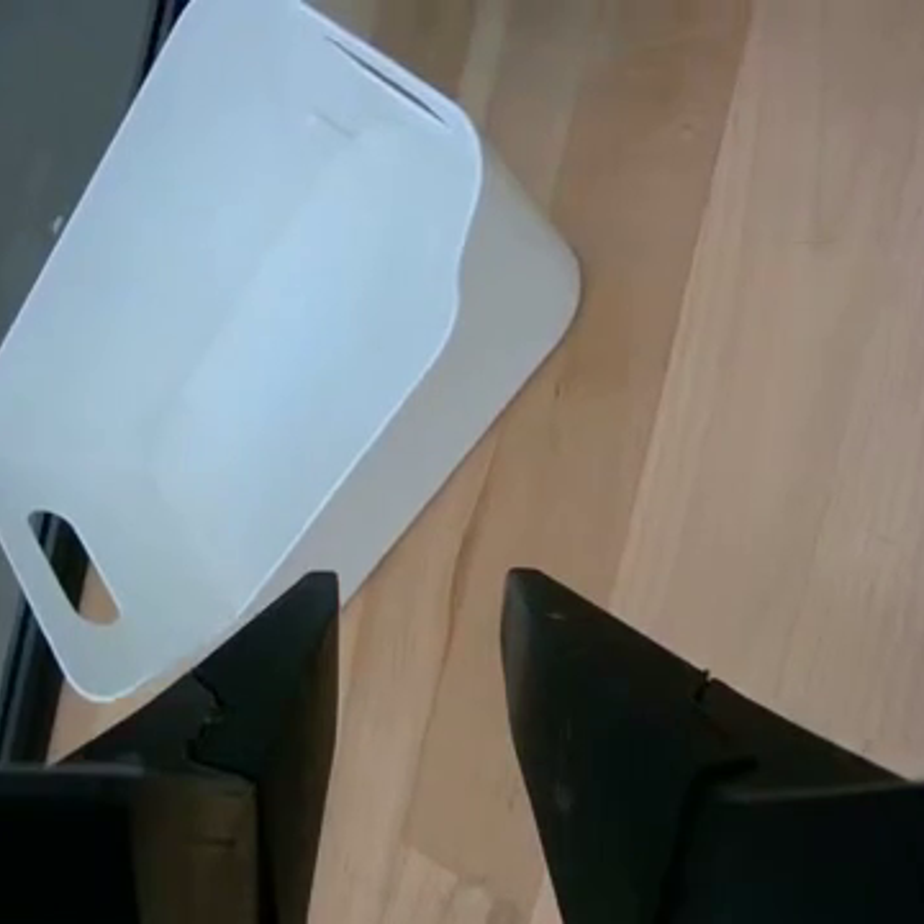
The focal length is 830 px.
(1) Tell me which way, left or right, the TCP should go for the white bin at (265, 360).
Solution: left
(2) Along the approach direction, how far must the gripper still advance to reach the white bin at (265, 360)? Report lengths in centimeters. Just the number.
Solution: 22.8
